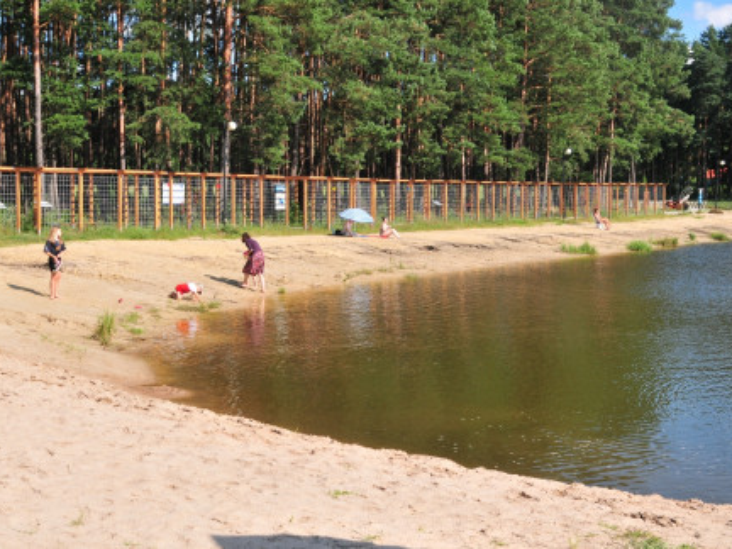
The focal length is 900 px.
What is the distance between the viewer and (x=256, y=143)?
41.7 metres

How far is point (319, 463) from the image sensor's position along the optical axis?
26.8 ft

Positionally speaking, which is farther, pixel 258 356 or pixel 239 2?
pixel 239 2

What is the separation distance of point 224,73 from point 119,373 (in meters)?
27.8

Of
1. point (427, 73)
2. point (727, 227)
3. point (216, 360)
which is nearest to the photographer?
point (216, 360)

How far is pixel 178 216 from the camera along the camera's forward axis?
105ft

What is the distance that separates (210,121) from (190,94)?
5.10ft

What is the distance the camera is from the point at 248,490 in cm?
704

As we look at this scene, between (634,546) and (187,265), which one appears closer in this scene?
(634,546)

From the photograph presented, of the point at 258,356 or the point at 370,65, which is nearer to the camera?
the point at 258,356

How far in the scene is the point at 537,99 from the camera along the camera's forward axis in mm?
60795

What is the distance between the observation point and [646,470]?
9.30 meters

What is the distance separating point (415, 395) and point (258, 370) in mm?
2824

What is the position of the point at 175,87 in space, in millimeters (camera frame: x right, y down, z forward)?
(-8354, -8208, 39320)

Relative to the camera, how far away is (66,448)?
787 centimetres

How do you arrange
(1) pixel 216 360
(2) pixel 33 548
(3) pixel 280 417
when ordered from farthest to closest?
(1) pixel 216 360 → (3) pixel 280 417 → (2) pixel 33 548

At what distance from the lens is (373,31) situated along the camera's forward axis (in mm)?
43122

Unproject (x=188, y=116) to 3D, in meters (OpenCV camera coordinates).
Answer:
(-8.09, -7.24, 41.02)

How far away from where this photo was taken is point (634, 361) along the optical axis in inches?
602

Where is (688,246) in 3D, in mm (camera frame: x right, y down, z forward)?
(16757, -1454, 47835)

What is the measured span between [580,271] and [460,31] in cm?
2366

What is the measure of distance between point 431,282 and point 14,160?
90.0 ft

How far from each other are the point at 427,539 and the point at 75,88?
37257mm
